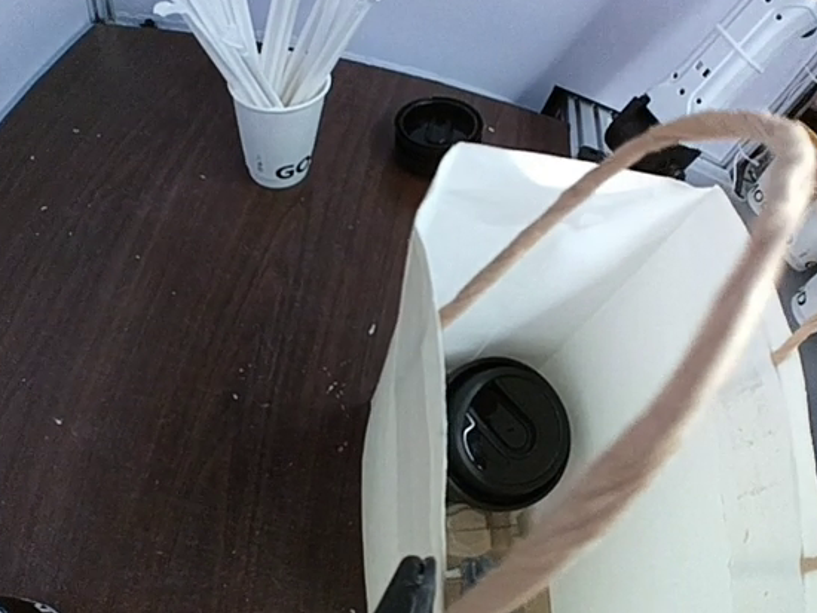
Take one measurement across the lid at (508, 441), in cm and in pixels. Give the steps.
Physical span ~ 8.3 cm
Endpoints: (508, 359), (508, 508)
Span in pixels = 508 - 359 = 149 px
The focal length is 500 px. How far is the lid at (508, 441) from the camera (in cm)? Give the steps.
Distance = focal length * physical span / span in pixels = 500 * 8.3 / 149 = 27.9 cm
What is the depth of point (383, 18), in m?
0.575
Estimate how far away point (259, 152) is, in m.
0.408
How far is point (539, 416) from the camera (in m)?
0.273
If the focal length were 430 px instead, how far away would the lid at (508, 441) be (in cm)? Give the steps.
Distance = focal length * physical span / span in pixels = 430 * 8.3 / 149 = 24.0 cm
